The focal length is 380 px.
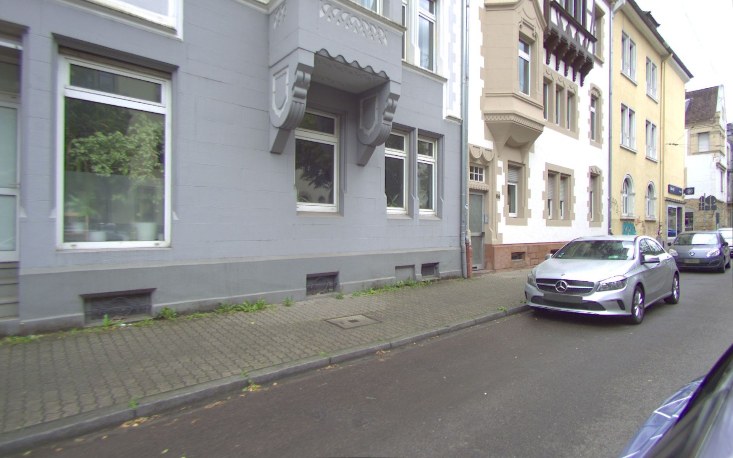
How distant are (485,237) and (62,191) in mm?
10120

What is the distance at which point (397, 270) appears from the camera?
875 centimetres

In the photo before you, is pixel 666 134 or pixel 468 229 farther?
pixel 666 134

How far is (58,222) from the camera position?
5.02 metres

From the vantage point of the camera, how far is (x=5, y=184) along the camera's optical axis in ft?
17.1

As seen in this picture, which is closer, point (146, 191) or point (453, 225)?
point (146, 191)

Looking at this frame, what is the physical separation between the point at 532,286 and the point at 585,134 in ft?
39.2

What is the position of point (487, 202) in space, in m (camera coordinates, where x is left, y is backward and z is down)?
(-3.83, -11.52, -0.65)

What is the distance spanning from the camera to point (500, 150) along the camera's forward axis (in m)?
11.5

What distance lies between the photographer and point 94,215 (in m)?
5.32

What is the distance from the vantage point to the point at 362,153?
7.84 meters

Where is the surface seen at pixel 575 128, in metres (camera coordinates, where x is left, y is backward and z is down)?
(-8.67, -15.40, -3.74)

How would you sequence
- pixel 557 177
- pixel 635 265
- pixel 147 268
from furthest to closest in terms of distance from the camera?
pixel 557 177, pixel 635 265, pixel 147 268

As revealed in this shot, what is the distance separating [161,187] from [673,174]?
3031 cm

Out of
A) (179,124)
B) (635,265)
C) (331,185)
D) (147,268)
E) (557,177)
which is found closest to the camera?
(147,268)

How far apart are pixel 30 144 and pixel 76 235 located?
1220mm

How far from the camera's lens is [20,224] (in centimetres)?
461

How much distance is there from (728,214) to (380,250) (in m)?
52.8

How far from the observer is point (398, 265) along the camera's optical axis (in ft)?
28.5

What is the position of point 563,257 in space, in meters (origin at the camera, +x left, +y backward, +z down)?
(-3.97, -7.45, 0.62)

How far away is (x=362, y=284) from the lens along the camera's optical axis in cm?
791

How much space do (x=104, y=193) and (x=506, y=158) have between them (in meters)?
10.6
